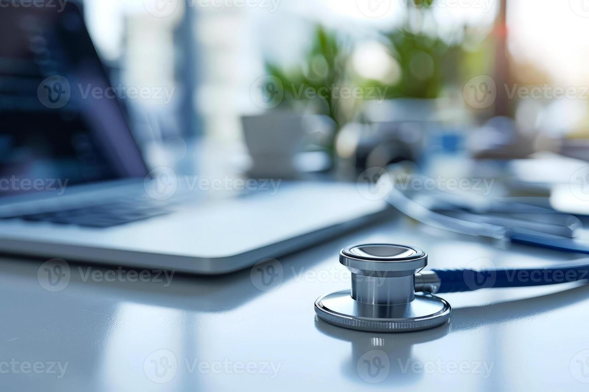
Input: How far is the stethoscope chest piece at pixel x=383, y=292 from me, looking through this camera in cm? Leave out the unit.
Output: 27.4
